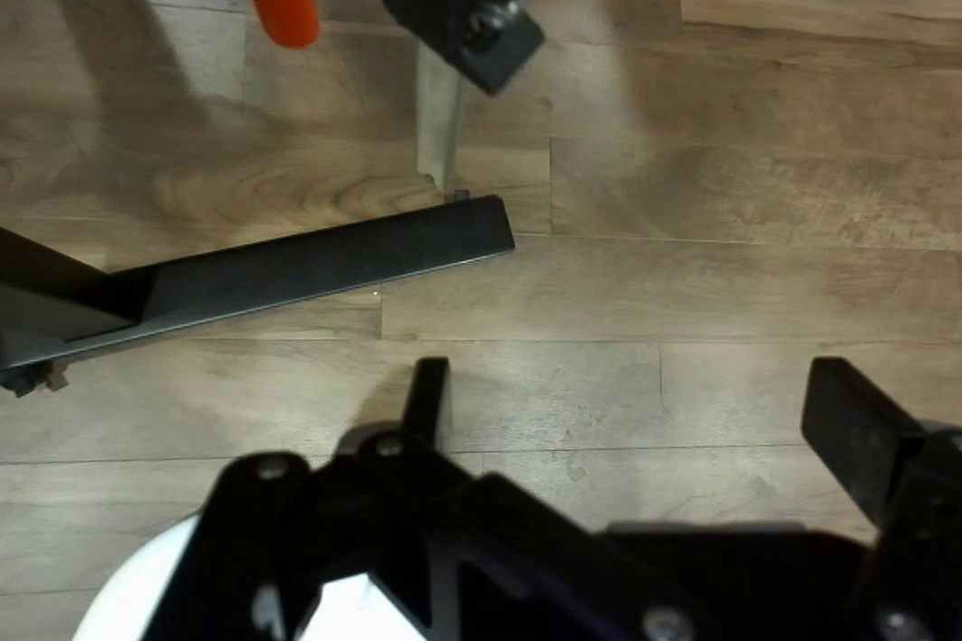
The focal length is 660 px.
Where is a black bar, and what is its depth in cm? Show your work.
Location: (222, 284)
Endpoints: (212, 253), (227, 316)
Span in the image = sqrt((227 - 212)^2 + (316 - 253)^2) = 65 px
Physical span ≈ 7.7 cm
Depth = focal length * physical span / span in the image = 660 * 7.7 / 65 = 78.2 cm
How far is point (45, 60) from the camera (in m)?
0.86
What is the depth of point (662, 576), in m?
0.08
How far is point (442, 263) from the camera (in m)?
0.83
